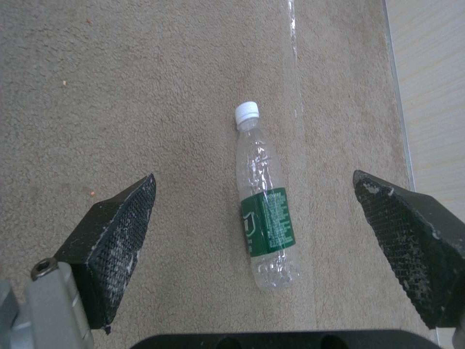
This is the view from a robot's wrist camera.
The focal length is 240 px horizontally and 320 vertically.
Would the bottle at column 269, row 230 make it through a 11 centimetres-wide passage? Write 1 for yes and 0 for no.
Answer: 1
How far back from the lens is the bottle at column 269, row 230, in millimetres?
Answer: around 267 millimetres
